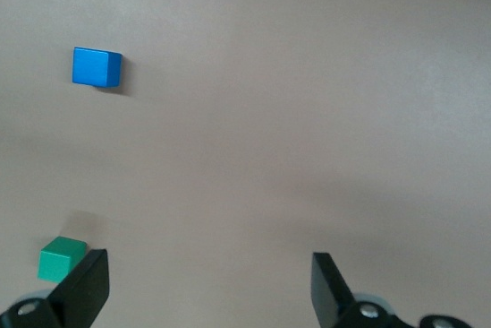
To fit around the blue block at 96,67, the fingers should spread 6.3 centimeters.
